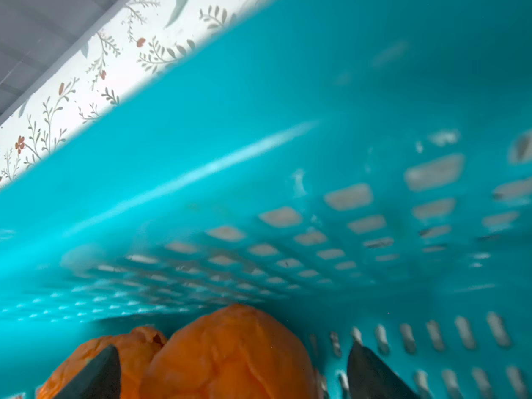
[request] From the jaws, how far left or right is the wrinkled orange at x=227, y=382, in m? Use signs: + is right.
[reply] -0.004
